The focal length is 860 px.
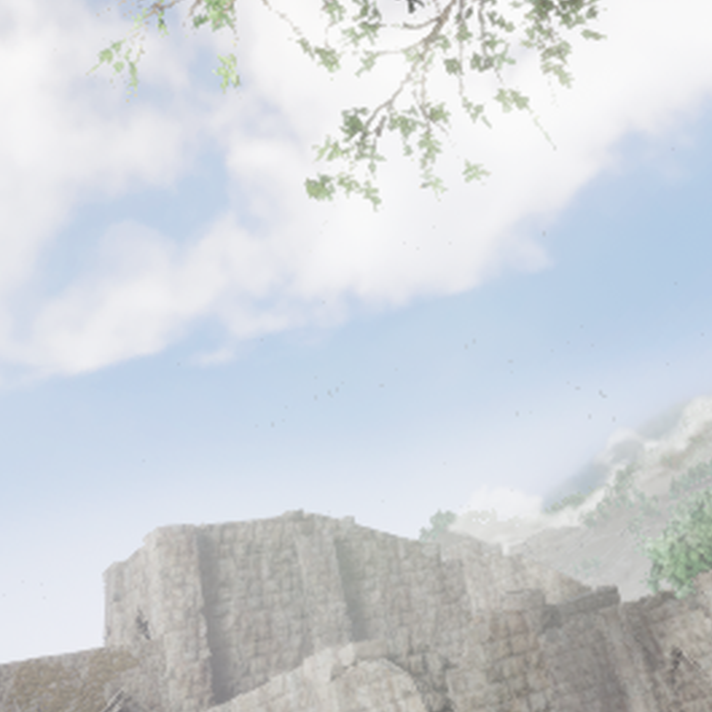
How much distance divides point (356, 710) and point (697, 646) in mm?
14479

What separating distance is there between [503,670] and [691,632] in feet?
52.7

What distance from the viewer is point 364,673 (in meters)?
19.3

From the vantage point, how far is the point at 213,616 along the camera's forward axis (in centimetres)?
2979

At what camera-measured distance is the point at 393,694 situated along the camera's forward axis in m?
18.3

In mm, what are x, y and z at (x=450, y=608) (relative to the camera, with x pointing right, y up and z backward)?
(3980, -9684, -34061)

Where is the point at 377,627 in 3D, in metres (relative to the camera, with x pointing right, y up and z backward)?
(1.12, -9.72, -32.28)

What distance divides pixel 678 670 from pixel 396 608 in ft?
33.8

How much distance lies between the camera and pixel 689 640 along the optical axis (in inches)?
1121

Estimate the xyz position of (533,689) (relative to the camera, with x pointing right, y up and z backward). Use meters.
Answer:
(3.31, -5.89, -15.55)

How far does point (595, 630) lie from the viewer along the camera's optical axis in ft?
106

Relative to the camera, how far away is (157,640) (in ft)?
93.3

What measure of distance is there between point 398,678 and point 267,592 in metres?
13.4

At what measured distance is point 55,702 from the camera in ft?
85.8

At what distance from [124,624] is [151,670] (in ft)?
17.0

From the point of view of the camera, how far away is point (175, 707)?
27801mm

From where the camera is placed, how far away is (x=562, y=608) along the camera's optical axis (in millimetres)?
36592
